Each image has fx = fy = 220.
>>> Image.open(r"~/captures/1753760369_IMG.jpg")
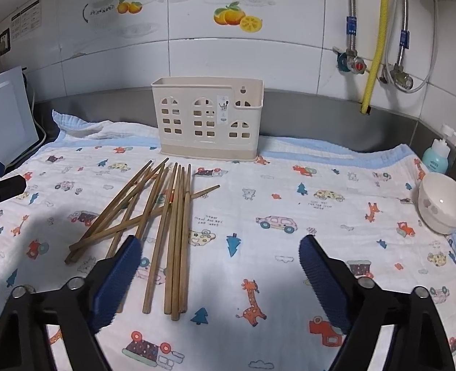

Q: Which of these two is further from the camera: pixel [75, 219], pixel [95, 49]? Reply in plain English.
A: Out of pixel [75, 219] and pixel [95, 49], the one further from the camera is pixel [95, 49].
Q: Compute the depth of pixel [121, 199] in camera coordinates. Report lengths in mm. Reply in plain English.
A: The camera depth at pixel [121, 199] is 321mm.
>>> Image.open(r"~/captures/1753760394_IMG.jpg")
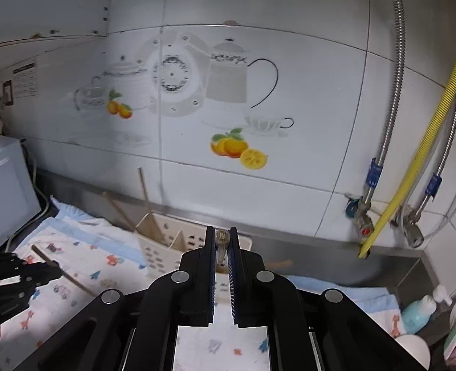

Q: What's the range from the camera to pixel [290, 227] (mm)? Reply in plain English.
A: From where the picture was taken, pixel [290, 227] is about 433mm away.
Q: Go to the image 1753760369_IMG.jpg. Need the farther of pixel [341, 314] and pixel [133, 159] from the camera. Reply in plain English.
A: Looking at pixel [341, 314] and pixel [133, 159], the one further back is pixel [133, 159].
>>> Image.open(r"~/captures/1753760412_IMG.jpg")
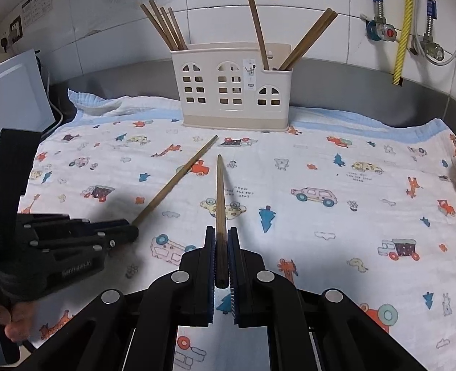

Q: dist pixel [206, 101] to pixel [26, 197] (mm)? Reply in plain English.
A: A straight line from pixel [206, 101] to pixel [26, 197] would be 358mm long.
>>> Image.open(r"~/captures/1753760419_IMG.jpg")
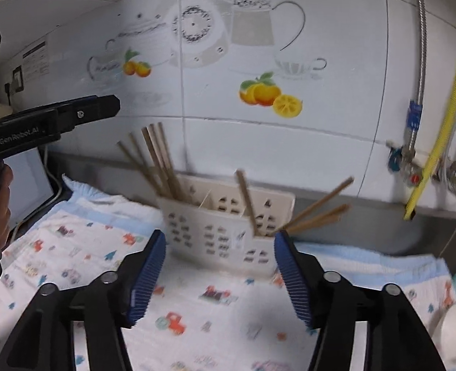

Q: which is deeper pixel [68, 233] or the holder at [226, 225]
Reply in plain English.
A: Given pixel [68, 233] and the holder at [226, 225], the farther one from the lens is pixel [68, 233].
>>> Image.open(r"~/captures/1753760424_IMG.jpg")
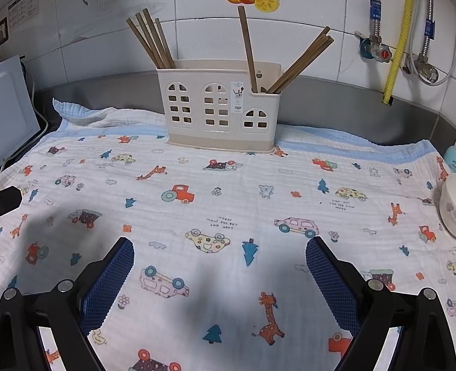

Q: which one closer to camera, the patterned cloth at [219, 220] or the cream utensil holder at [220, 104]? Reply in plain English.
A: When the patterned cloth at [219, 220] and the cream utensil holder at [220, 104] are compared by distance to the camera, the closer is the patterned cloth.
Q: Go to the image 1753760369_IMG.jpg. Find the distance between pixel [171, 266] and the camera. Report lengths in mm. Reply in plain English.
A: From where the picture was taken, pixel [171, 266] is about 231mm away.
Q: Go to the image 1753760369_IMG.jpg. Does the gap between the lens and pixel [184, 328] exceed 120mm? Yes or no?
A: yes
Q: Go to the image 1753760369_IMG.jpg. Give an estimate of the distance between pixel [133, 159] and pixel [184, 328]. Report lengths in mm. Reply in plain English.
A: The vector from pixel [133, 159] to pixel [184, 328] has a length of 330mm.
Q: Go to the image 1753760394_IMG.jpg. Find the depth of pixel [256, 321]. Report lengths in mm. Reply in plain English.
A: Seen from the camera, pixel [256, 321] lies at a depth of 68mm.
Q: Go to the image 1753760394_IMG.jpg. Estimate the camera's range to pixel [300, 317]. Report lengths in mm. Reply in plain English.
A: From the look of it, pixel [300, 317] is 58mm from the camera.
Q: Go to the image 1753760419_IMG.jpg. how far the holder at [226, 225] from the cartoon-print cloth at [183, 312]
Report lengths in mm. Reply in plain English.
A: The holder at [226, 225] and the cartoon-print cloth at [183, 312] sit about 155mm from each other.
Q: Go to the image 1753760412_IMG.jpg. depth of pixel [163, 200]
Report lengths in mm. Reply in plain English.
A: Pixel [163, 200] lies at roughly 255mm from the camera.
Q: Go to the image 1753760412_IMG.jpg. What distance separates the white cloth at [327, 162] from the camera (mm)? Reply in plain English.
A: Measured from the camera, the white cloth at [327, 162] is 296mm away.
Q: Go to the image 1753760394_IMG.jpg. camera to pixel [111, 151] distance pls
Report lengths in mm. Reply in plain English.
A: Looking through the camera, pixel [111, 151] is about 439mm away.
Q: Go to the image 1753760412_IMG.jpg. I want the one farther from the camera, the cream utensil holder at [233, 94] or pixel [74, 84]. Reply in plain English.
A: Comparing pixel [74, 84] and the cream utensil holder at [233, 94], the more distant object is pixel [74, 84].
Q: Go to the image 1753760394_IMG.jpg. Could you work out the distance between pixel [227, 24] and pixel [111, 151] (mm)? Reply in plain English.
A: Between pixel [227, 24] and pixel [111, 151], the distance is 347mm.
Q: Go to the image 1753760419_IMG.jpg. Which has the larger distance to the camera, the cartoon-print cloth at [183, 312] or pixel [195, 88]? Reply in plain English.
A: Comparing the cartoon-print cloth at [183, 312] with pixel [195, 88], the object at greater depth is pixel [195, 88].
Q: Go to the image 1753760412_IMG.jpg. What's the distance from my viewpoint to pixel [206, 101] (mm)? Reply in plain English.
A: The range from the camera to pixel [206, 101] is 357mm.
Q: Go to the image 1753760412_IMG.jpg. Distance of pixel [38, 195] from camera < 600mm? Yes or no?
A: yes
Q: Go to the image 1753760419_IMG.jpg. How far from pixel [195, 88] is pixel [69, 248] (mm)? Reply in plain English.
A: Pixel [69, 248] and pixel [195, 88] are 412mm apart.
